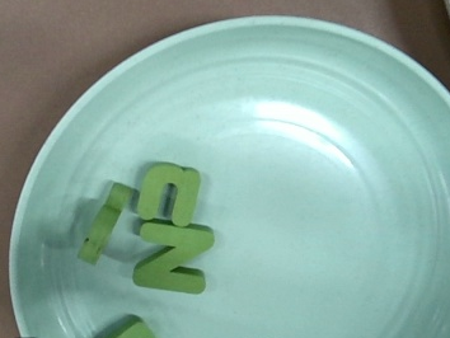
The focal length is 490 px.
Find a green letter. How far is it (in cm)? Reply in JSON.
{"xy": [160, 271], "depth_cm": 20.2}
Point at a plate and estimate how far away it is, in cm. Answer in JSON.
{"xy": [346, 202], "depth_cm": 21.0}
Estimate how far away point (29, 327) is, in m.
0.191
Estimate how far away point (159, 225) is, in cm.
19.8
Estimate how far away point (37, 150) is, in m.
0.201
